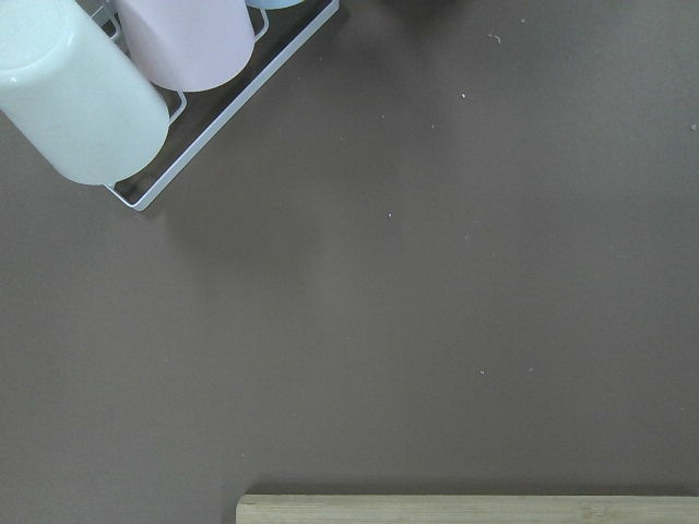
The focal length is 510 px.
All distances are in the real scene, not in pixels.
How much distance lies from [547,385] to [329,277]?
178 millimetres

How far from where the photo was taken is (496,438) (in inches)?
14.41

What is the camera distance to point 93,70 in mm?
244

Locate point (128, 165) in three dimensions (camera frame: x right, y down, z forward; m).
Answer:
(-0.127, -0.057, 0.291)

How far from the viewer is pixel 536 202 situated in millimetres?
387

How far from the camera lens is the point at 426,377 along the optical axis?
14.59 inches

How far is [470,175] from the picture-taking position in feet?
1.275

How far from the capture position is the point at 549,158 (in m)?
0.391

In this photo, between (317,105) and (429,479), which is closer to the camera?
(429,479)

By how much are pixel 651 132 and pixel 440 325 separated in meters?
0.225

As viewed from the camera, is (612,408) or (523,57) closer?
(612,408)

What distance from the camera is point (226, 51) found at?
0.957ft

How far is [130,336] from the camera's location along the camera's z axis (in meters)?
0.372

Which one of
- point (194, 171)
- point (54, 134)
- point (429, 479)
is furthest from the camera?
point (194, 171)

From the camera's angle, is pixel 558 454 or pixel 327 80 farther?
pixel 327 80

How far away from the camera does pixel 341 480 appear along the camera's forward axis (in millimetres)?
361

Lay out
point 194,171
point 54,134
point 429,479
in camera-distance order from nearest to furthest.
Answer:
point 54,134, point 429,479, point 194,171

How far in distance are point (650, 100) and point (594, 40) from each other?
0.212 ft

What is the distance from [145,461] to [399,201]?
10.37 inches

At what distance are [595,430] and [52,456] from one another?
0.391 metres

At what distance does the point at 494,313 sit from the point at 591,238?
9.5 centimetres

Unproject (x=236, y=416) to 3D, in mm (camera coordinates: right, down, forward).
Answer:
(-82, 109, 366)

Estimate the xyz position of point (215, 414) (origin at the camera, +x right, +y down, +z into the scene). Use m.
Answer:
(-0.097, 0.108, 0.366)
